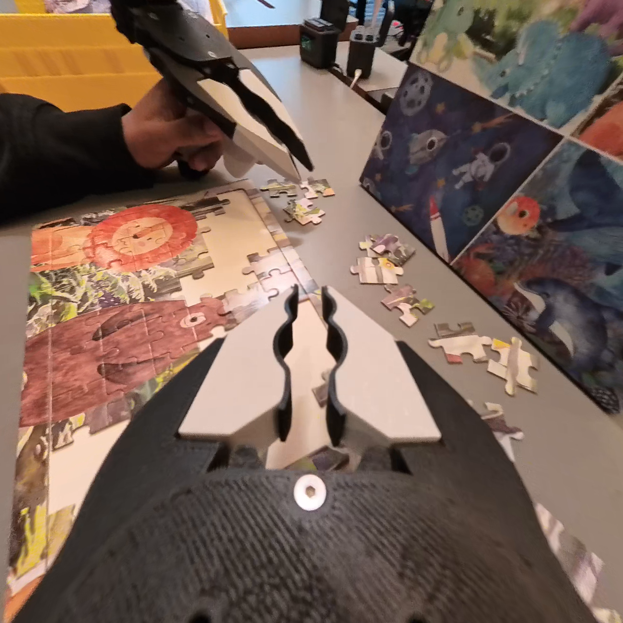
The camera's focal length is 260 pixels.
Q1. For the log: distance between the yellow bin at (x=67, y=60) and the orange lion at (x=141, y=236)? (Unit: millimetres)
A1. The distance is about 258 millimetres.

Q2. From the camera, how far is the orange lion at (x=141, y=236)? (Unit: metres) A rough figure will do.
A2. 0.25 metres.

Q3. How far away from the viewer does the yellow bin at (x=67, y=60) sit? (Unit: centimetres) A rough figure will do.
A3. 31 centimetres or so.

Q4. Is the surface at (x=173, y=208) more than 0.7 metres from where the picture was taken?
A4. no

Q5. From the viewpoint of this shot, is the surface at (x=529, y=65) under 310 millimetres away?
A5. yes

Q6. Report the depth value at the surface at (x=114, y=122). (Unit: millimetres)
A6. 244 millimetres or so.

